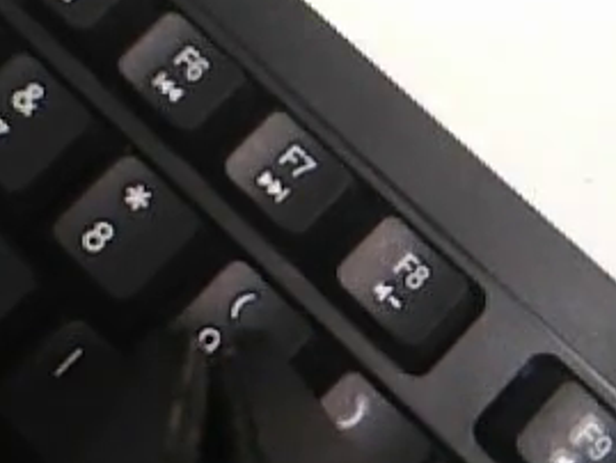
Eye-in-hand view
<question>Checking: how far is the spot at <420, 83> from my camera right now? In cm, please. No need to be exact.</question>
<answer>17 centimeters</answer>
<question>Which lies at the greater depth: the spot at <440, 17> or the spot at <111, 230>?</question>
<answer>The spot at <440, 17></answer>
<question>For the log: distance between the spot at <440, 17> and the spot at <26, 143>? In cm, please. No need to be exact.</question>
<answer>7 centimeters</answer>
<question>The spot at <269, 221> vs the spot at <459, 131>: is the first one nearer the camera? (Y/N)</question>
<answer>Y</answer>
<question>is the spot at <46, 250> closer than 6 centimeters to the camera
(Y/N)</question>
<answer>N</answer>
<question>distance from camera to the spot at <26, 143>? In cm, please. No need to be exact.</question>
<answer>14 centimeters</answer>
